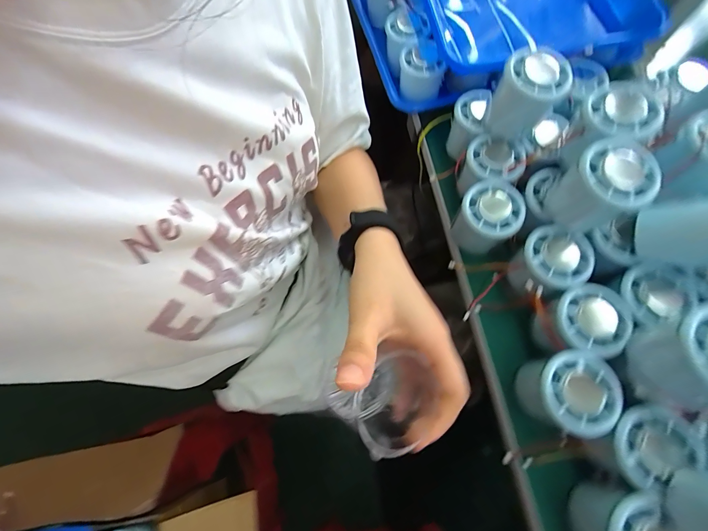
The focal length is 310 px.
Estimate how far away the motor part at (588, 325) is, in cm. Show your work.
Edges: (531, 322), (633, 322)
True span ~ 9.0 cm
Span in the image = 633 - 531 = 102 px
Distance from the camera = focal length * true span / span in the image = 310 * 9.0 / 102 = 27.4 cm
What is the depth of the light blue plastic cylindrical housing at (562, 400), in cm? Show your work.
Edges: (515, 394), (623, 394)
True span ~ 9.0 cm
Span in the image = 623 - 515 = 108 px
Distance from the camera = focal length * true span / span in the image = 310 * 9.0 / 108 = 25.8 cm
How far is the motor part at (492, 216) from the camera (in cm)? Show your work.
Edges: (455, 216), (525, 216)
True span ~ 7.1 cm
Span in the image = 525 - 455 = 70 px
Distance from the camera = focal length * true span / span in the image = 310 * 7.1 / 70 = 31.4 cm
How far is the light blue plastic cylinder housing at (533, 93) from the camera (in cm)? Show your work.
Edges: (547, 48), (507, 140)
True span ~ 9.5 cm
Span in the image = sqrt((547 - 507)**2 + (140 - 48)**2) = 100 px
Distance from the camera = focal length * true span / span in the image = 310 * 9.5 / 100 = 29.4 cm
